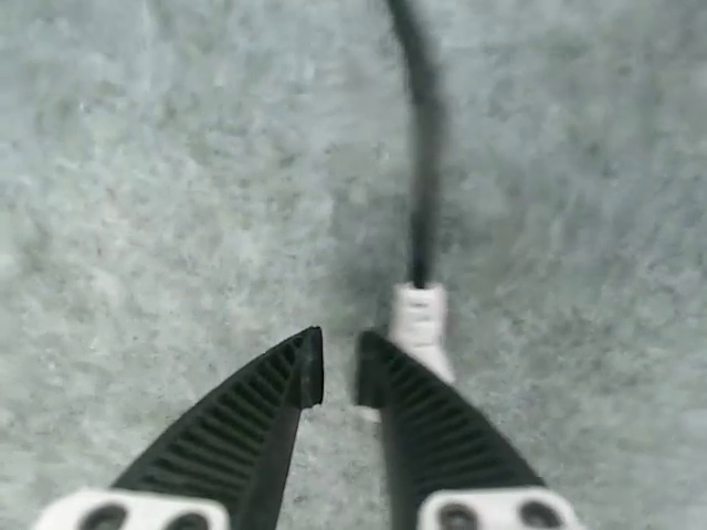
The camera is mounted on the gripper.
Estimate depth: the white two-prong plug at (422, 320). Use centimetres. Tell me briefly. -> Approximately 13.0 cm.
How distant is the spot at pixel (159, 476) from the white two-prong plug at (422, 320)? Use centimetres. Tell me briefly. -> 7.2 cm
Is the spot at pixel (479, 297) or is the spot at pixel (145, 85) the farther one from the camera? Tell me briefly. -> Looks like the spot at pixel (479, 297).
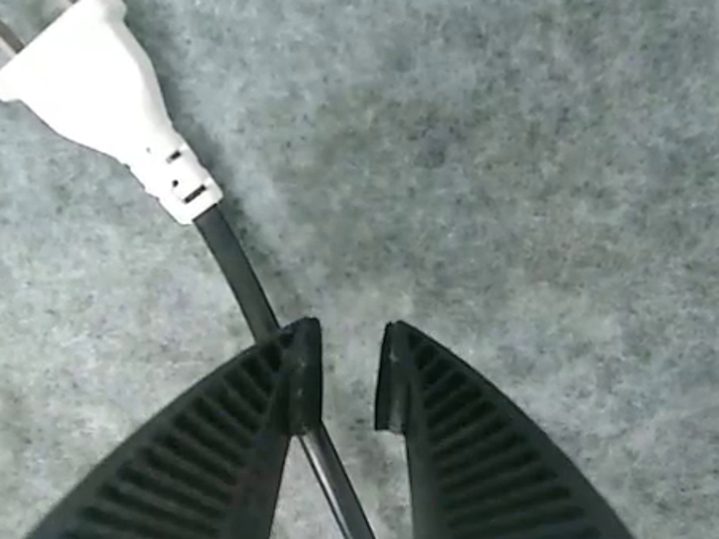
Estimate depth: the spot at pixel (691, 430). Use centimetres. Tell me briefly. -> Approximately 13.8 cm.
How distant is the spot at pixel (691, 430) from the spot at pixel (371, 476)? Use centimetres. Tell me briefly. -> 6.3 cm
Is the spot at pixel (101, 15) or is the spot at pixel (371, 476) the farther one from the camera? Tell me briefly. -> Looks like the spot at pixel (371, 476).
